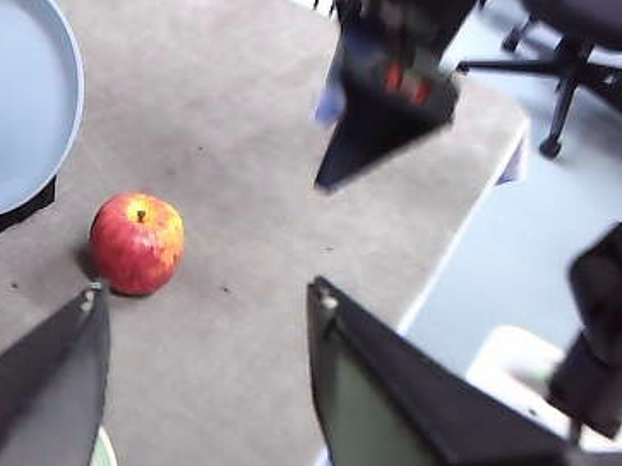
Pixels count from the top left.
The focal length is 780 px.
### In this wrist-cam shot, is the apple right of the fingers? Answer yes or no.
No.

